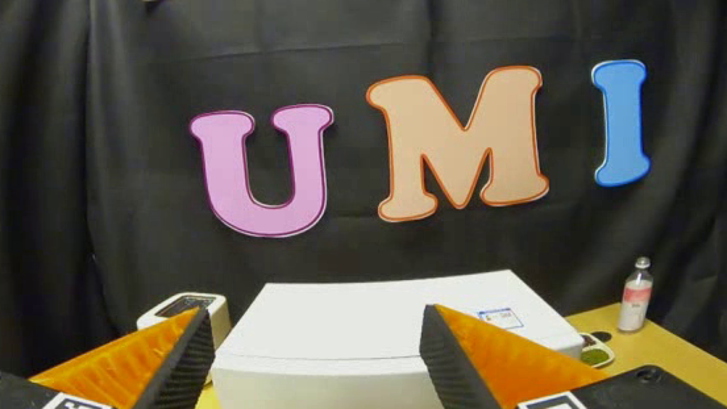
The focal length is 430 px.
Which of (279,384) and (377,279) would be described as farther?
(377,279)

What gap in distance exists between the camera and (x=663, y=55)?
73.3cm

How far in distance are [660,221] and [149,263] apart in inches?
45.09

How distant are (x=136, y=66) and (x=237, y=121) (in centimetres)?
29.0

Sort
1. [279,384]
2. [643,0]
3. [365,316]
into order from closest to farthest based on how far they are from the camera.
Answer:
[279,384], [365,316], [643,0]

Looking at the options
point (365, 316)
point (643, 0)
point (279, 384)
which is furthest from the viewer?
point (643, 0)

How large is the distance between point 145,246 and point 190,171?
0.228 m

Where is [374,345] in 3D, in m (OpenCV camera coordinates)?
(0.016, 0.181, 0.449)

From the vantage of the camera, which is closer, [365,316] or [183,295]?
[365,316]

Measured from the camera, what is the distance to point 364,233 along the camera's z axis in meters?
0.819

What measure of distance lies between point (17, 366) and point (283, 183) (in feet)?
2.362

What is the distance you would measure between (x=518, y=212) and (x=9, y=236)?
0.993 metres

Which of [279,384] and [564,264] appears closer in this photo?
[279,384]

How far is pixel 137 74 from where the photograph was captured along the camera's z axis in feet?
2.561

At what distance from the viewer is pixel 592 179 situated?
0.786m

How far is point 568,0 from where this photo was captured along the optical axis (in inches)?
28.63

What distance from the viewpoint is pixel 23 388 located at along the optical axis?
6.6 cm

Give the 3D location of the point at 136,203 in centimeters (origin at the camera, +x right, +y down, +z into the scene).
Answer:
(-49.1, 1.5, 82.8)

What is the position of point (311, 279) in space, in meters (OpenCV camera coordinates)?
(-0.101, 0.175, 0.840)

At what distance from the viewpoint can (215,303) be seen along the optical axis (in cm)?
77.1

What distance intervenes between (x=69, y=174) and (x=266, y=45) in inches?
21.53

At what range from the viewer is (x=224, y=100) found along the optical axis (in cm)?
78.5

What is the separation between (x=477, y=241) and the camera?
0.814m
